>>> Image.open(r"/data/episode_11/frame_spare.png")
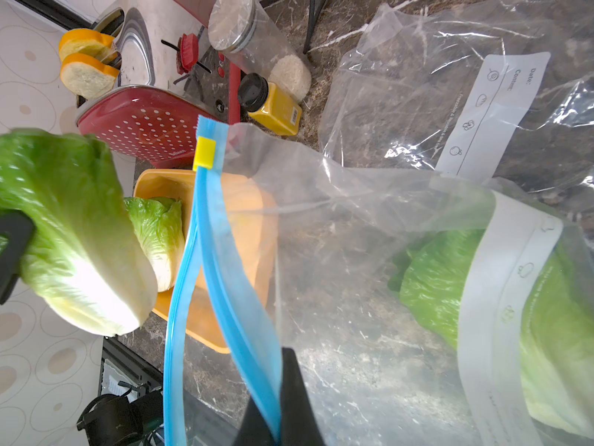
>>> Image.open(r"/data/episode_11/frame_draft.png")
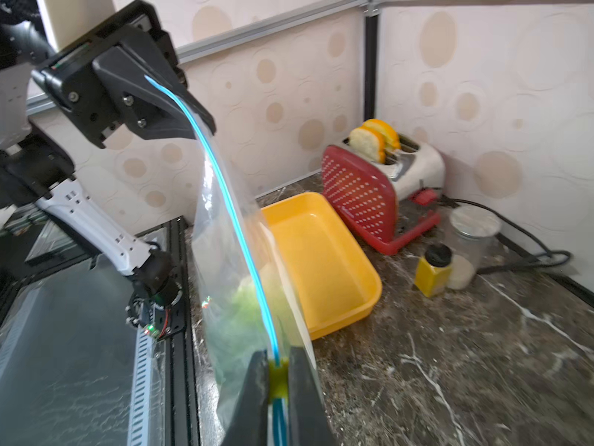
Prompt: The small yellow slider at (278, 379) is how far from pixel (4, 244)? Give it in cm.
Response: Roughly 157 centimetres.

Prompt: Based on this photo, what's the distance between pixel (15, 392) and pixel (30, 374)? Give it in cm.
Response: roughly 3 centimetres

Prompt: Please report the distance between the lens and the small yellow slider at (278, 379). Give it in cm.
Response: It's about 8 centimetres away.

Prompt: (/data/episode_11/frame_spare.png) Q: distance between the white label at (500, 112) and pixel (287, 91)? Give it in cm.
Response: They're about 26 centimetres apart.

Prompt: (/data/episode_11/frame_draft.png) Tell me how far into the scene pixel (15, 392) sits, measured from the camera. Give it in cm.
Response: I'd say 51 centimetres.

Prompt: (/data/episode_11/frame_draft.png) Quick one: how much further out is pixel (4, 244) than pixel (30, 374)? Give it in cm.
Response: Something like 46 centimetres.

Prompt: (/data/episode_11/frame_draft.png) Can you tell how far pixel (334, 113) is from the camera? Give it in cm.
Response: Close to 86 centimetres.

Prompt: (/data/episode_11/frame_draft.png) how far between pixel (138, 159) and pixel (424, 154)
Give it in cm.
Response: Looks like 74 centimetres.

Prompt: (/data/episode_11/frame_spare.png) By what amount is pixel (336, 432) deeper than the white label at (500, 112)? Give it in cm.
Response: 7 centimetres.

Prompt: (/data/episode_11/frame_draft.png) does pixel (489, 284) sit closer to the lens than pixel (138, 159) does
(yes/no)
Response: Yes

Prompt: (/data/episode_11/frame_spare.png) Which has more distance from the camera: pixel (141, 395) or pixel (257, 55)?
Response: Pixel (141, 395) sits farther back.

